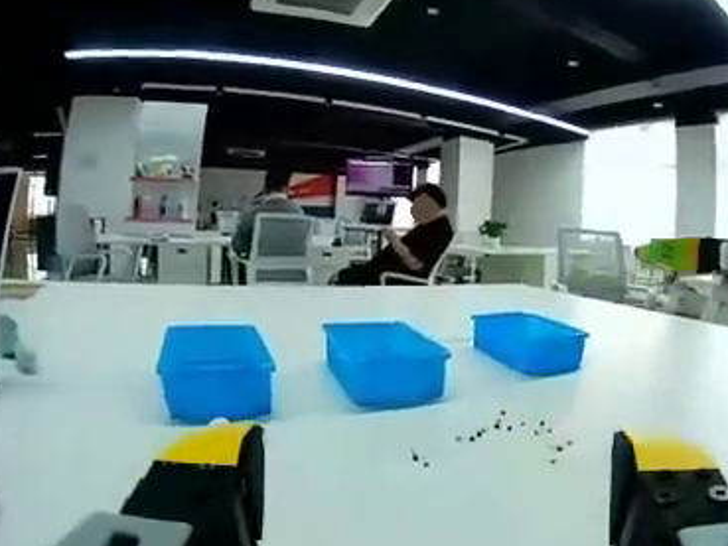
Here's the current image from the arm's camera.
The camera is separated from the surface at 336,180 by 4.95 meters.
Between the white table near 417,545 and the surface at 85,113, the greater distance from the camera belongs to the surface at 85,113.
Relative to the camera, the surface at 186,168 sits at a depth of 3.79 meters.
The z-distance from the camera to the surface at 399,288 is 1.27 meters.
